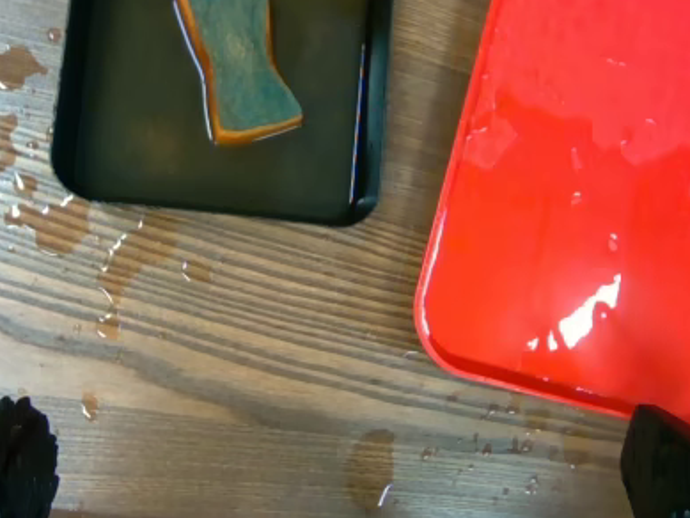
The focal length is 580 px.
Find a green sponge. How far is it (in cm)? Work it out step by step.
Location: (252, 107)
Endpoints: (199, 69), (273, 49)
Span in pixels = √((273 - 199)² + (69 - 49)²) = 77 px
Actual span ≈ 4.6 cm
Depth = focal length · actual span / span in pixels = 580 · 4.6 / 77 = 34.6 cm
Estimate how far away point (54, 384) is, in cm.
33.5
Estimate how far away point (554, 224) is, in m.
0.427
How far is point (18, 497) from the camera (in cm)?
8.6
